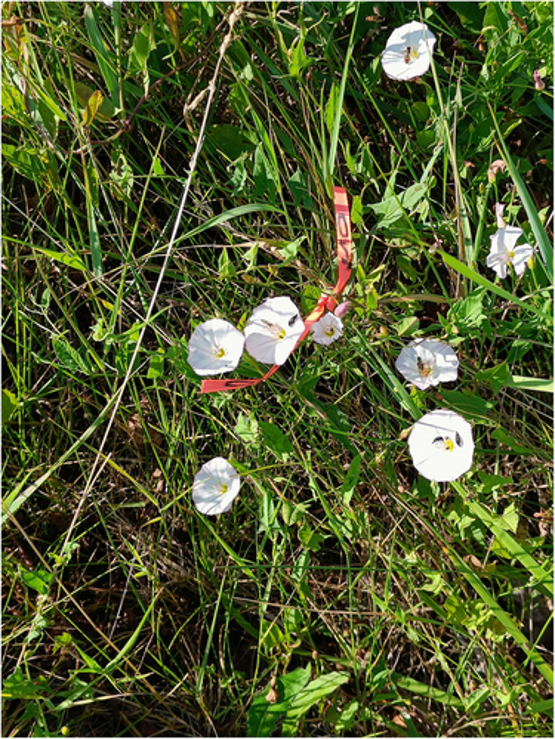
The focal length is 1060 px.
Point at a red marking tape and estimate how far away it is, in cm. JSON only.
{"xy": [323, 297], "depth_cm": 39.1}
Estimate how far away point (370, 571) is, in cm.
42.4
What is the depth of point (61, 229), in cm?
47.1
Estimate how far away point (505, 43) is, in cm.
42.5
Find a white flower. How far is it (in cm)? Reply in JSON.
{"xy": [441, 445], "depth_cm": 40.0}
